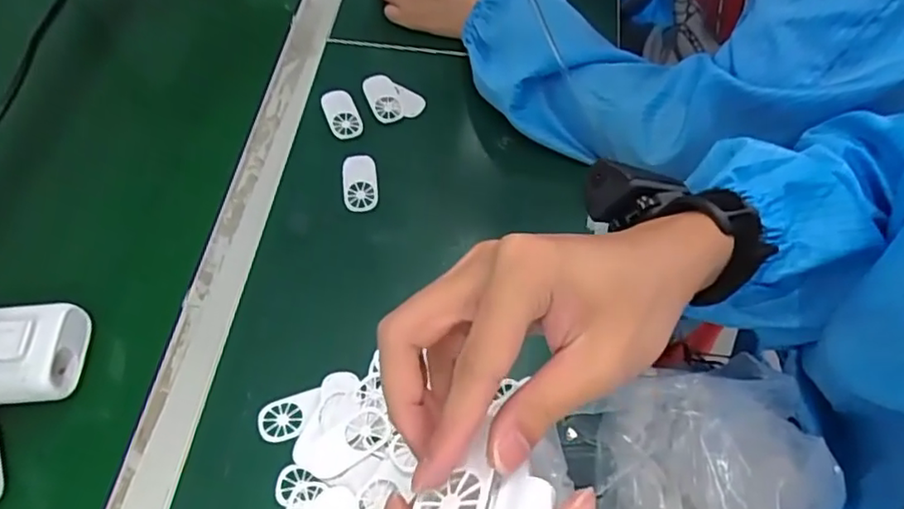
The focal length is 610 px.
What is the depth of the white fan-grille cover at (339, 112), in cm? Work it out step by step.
Edges: (331, 91), (352, 139)
Physical size ≈ 4.9 cm
Apparent size = √((352 - 331)² + (139 - 91)²) = 52 px
Distance = focal length · physical size / apparent size = 610 · 4.9 / 52 = 57.5 cm
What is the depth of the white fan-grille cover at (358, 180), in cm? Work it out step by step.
Edges: (358, 155), (362, 212)
Physical size ≈ 5.1 cm
Apparent size = √((362 - 358)² + (212 - 155)²) = 57 px
Distance = focal length · physical size / apparent size = 610 · 5.1 / 57 = 54.6 cm
